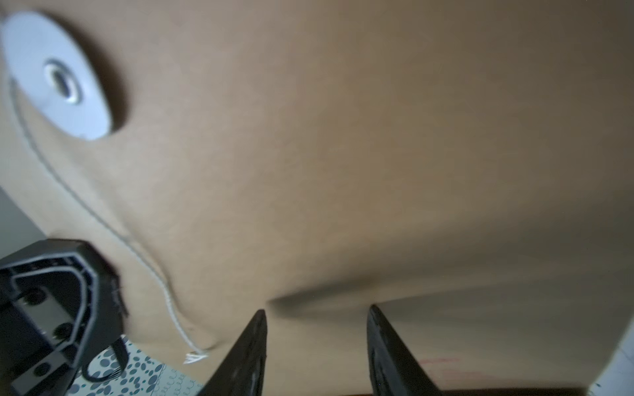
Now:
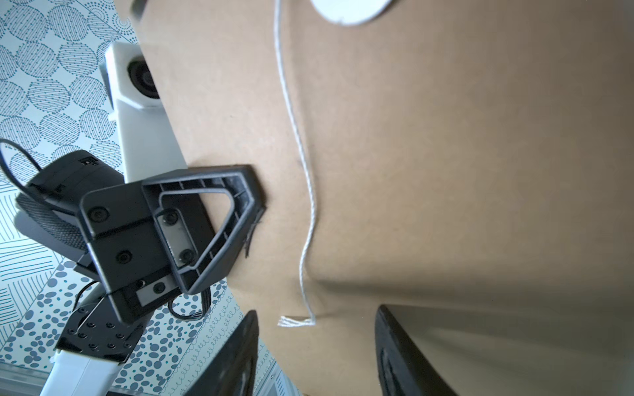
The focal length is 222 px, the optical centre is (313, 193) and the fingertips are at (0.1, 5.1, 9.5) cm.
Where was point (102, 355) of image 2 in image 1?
out of view
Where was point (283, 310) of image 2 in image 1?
[185, 349]
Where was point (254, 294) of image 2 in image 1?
[155, 343]
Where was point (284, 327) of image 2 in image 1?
[189, 363]
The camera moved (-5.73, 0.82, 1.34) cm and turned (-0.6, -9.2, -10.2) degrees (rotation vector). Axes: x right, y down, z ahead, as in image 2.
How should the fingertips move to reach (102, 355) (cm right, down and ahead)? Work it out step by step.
Match in image 1: out of view, so can't triangulate
Depth ≈ 19.1 cm
Right of the camera ≈ -18.2 cm
Down from the camera ≈ 13.0 cm
Offset = (right, down, depth) - fingertips = (-18.2, 13.0, 19.1) - (0.1, 5.1, 9.5) = (-18.3, 7.9, 9.6) cm
Between the fingers? no
